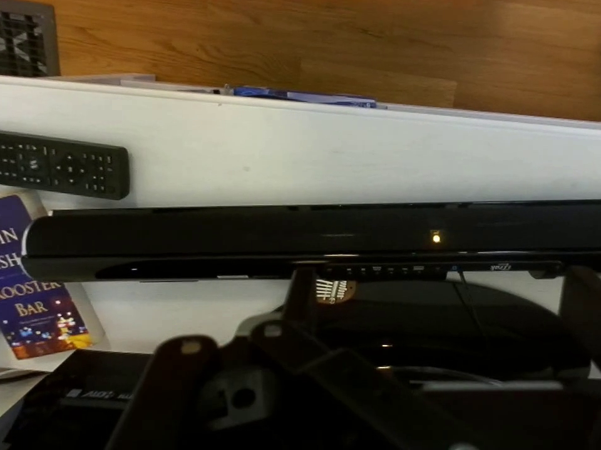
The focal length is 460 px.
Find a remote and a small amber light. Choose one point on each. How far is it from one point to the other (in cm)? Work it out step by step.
Remote: pixel (46, 164), depth ≈ 47.7 cm
Small amber light: pixel (437, 237), depth ≈ 43.0 cm
Difference in the image plane ≈ 40.4 cm
Depth difference = 47.7 − 43.0 = 4.7 cm
Total distance = √(difference in the image plane² + depth difference²) = √(40.4² + 4.7²) = 40.7 cm
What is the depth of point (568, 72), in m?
1.026
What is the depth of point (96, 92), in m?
0.469
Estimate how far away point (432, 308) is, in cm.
52.9
